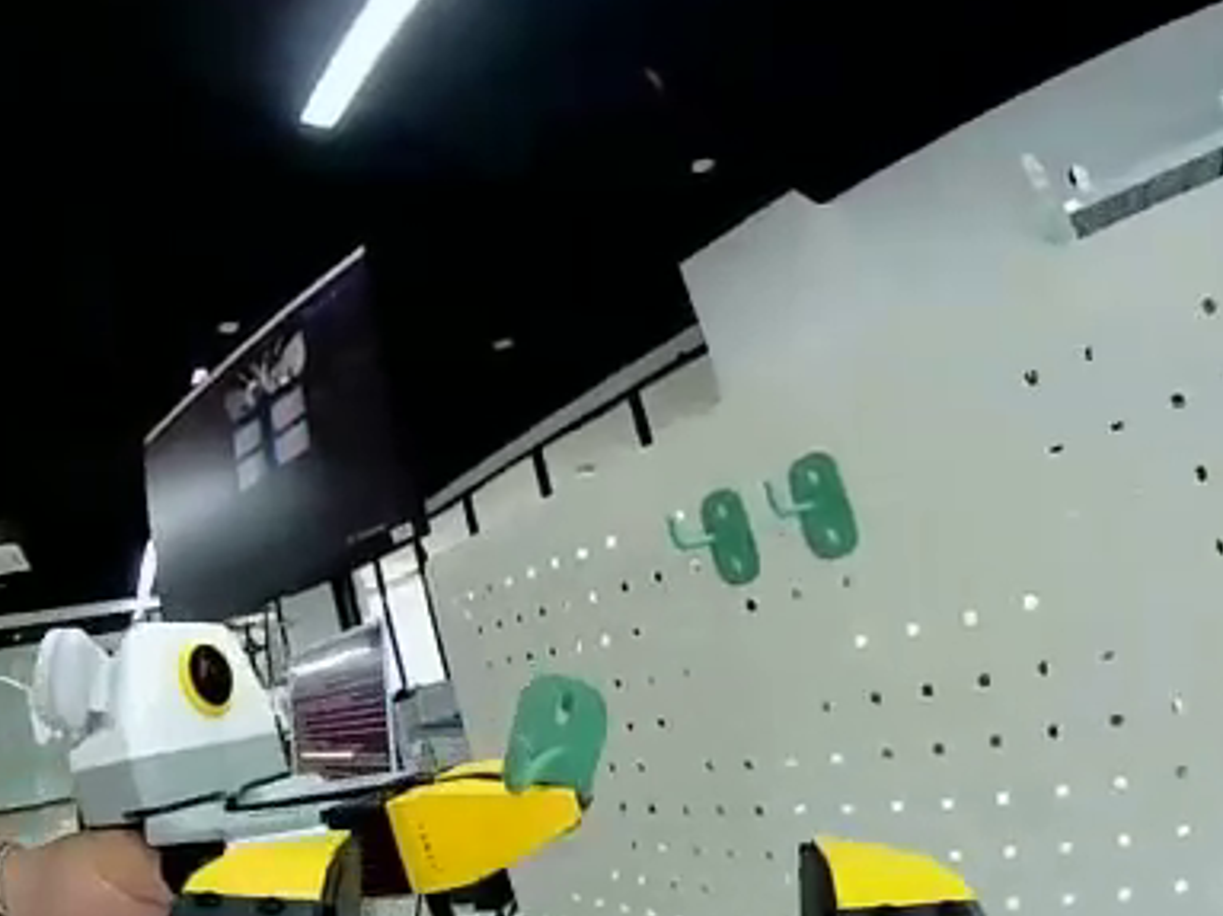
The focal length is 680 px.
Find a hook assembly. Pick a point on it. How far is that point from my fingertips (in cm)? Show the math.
Where the fingertips would meet: pixel (626, 806), depth ≈ 12.8 cm
Hook assembly: pixel (554, 729), depth ≈ 17.4 cm
Forward = object depth - fingertip depth = 17.4 - 12.8 = 4.6 cm
Right of the fingertips ≈ -1.6 cm
Down from the fingertips ≈ -0.3 cm
Straight-line distance = √(forward² + right² + down²) = √(4.6² + (-1.6)² + (-0.3)²) = 4.9 cm
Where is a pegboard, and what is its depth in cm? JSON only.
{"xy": [1106, 608], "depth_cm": 18.4}
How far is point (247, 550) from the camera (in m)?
0.824
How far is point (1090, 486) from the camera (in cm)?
18.5
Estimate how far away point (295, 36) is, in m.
1.521
